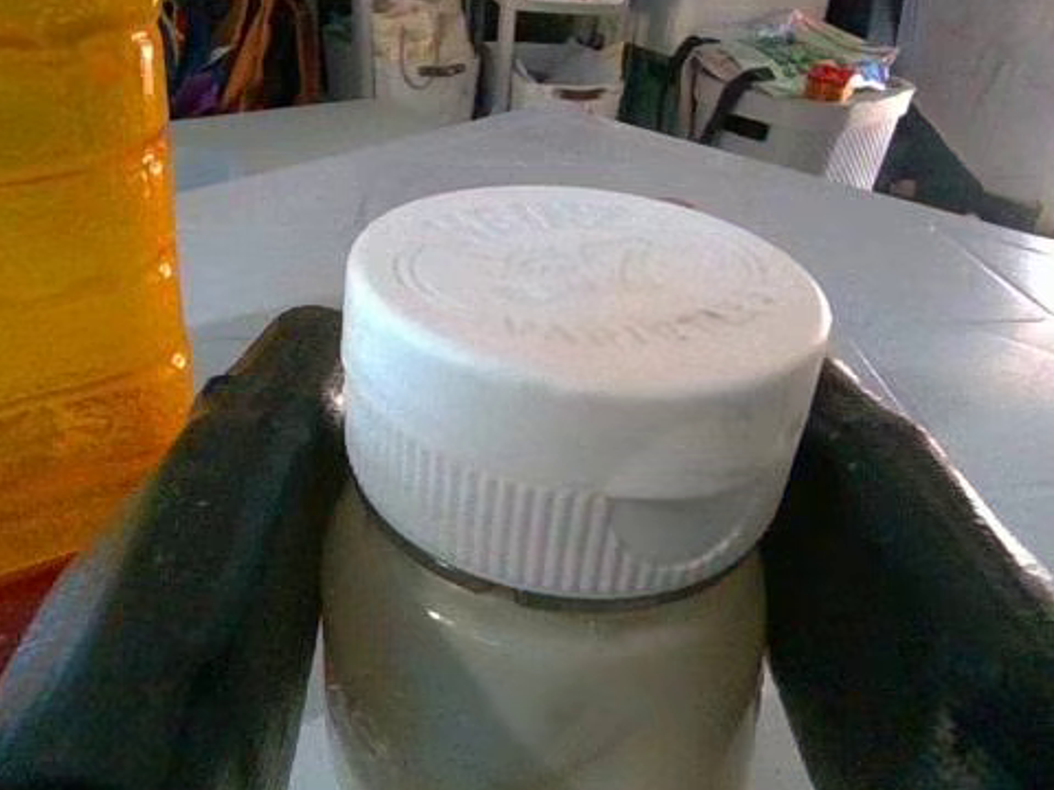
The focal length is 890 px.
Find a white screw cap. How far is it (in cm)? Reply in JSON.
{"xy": [585, 367], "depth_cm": 5.7}
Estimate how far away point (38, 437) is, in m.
0.13
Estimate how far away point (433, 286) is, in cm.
6.5
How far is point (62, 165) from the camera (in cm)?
11.4
